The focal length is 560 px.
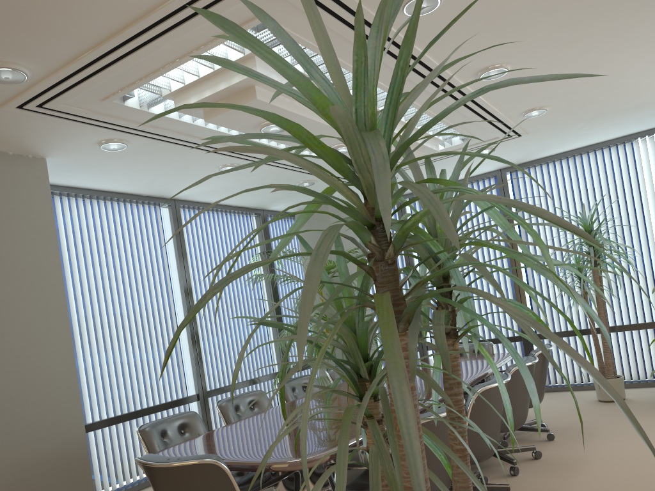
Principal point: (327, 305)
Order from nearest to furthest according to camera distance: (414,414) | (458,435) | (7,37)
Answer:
(414,414)
(458,435)
(7,37)

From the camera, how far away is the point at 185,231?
6.77 metres

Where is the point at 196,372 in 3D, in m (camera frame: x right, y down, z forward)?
(-1.50, 0.77, 6.45)

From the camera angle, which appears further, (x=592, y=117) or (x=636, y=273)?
(x=636, y=273)

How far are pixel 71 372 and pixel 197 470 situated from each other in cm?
222

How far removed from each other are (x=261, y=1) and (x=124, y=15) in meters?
0.67

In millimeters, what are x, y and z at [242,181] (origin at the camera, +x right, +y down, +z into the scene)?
(-936, -1362, 6181)

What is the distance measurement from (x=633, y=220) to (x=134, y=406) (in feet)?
20.3

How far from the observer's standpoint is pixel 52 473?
424 centimetres

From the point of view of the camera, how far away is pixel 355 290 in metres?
7.73

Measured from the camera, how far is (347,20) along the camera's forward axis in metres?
3.07

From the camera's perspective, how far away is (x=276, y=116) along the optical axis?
33.4 inches

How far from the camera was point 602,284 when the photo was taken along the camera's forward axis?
21.2ft

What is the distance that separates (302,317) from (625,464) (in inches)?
173

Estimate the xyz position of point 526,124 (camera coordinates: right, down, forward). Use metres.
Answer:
(1.99, -1.81, 5.65)

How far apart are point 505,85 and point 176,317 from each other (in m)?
6.09

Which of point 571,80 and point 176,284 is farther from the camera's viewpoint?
point 176,284

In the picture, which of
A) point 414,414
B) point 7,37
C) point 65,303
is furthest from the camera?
point 65,303

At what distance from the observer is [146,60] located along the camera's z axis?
321cm

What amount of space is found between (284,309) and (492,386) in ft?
16.2

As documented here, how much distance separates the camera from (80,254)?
5.54 m

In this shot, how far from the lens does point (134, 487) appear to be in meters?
5.57

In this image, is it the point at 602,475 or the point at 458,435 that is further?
the point at 602,475
